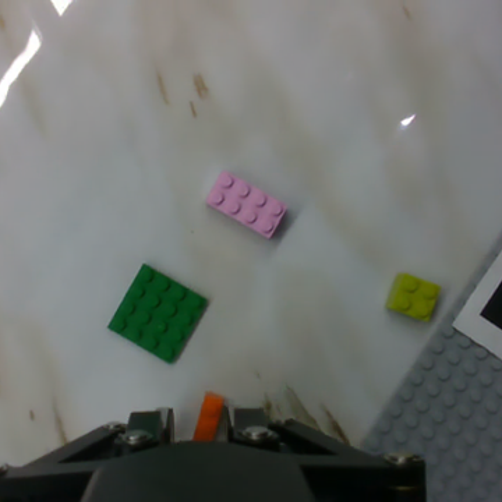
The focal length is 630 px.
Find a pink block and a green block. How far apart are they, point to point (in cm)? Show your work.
Pink block: at (236, 200), depth ≈ 26.3 cm
Green block: at (162, 308), depth ≈ 26.7 cm
Difference in the image plane ≈ 5.5 cm
Depth difference = 26.7 − 26.3 = 0.4 cm
Straight-line distance = √(difference in the image plane² + depth difference²) = √(5.5² + 0.4²) = 5.5 cm
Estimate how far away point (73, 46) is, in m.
0.28
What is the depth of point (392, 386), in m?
0.27
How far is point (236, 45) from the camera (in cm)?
27.5
